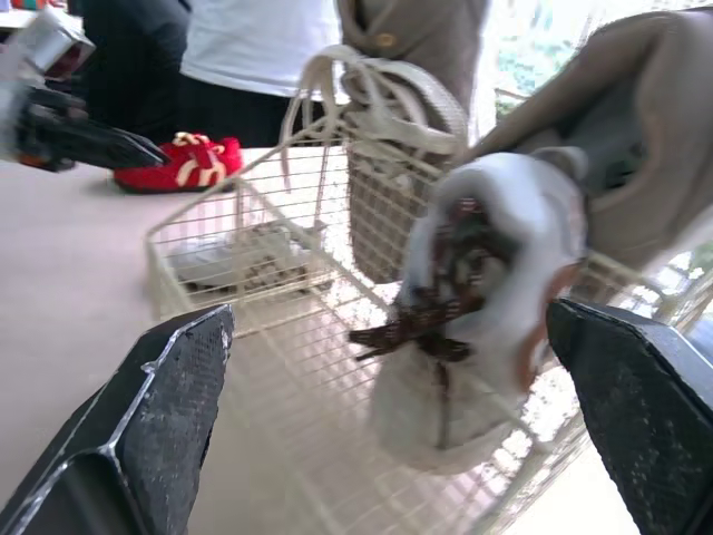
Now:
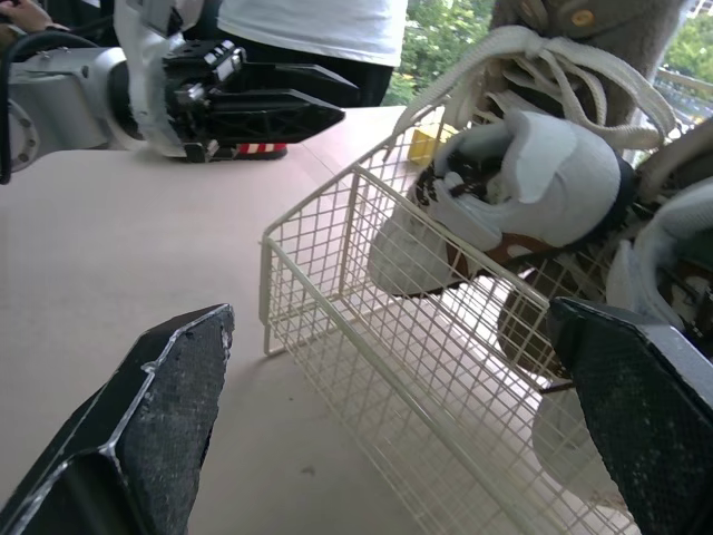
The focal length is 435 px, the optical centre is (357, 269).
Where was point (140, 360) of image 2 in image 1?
on the gripper
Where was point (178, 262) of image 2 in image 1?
[106, 278]
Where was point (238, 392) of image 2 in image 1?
hidden
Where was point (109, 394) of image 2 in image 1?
on the gripper
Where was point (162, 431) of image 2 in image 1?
on the gripper
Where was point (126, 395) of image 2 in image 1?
on the gripper
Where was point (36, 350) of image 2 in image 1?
out of view
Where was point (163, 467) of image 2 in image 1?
on the gripper
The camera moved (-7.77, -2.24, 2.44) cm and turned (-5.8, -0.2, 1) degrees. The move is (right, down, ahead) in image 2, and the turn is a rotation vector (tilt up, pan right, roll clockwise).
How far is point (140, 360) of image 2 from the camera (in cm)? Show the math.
Match in image 1: it moves with the camera, so can't triangulate
Depth ≈ 7.1 cm
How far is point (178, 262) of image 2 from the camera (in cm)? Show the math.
Match in image 1: (106, 278)
Lens distortion: small
With the camera's turn undone = (106, 278) rotated by (5.8, 0.2, -1) degrees = (107, 238)
Disparity in x = 107 − 178 = -71 px
Pixels from centre = 107 − 357 = -250 px
Depth = (focal length × move right − pixels from centre × move ahead) / disparity = (435 × (-7.77) − (-250) × 2.44) / (-71) = (-3379.95 − (-610)) / (-71) = -2769.95 / (-71) = 39.0 cm
